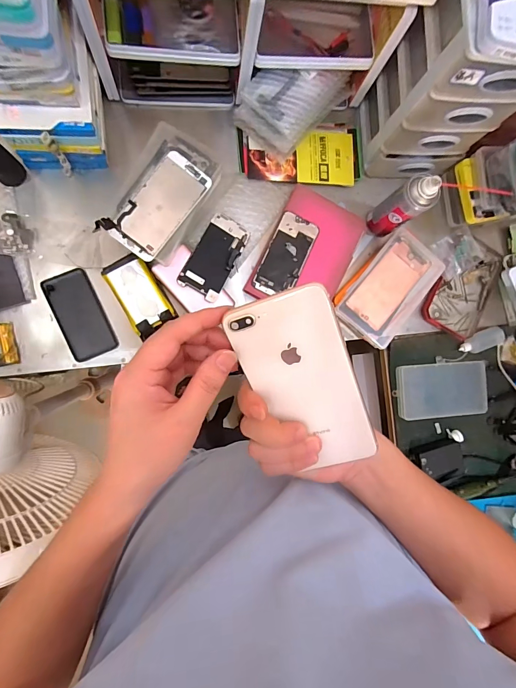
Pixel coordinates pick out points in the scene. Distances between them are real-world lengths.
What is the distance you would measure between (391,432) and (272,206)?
0.466 metres

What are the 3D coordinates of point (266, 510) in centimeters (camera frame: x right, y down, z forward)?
(0.7, 13.6, 28.0)

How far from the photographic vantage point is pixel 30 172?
530 millimetres

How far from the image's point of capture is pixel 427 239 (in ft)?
2.123

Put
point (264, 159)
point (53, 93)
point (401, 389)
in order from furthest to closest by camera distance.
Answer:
1. point (401, 389)
2. point (264, 159)
3. point (53, 93)

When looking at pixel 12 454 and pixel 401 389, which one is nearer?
pixel 12 454

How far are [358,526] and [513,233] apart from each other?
25.20 inches

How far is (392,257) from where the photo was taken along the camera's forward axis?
0.580 meters

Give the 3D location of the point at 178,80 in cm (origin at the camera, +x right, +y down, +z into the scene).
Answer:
(-12.7, -41.8, 54.5)

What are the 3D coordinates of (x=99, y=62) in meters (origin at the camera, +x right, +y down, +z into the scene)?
(-0.215, -0.383, 0.466)

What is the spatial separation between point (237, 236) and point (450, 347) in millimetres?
454

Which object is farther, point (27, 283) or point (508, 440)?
point (508, 440)

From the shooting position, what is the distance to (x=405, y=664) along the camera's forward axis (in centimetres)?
20.5

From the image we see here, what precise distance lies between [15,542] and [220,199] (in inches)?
21.04

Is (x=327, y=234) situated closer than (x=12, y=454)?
No

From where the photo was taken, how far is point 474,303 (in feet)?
2.092

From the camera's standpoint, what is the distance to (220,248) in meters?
0.546

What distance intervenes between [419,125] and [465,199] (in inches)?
6.32

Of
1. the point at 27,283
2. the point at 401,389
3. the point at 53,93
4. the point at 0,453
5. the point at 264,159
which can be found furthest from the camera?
the point at 401,389

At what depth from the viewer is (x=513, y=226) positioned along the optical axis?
648 mm

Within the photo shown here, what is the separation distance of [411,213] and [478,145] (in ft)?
0.628

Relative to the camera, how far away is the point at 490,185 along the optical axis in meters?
0.549

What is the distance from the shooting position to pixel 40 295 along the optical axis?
520 millimetres
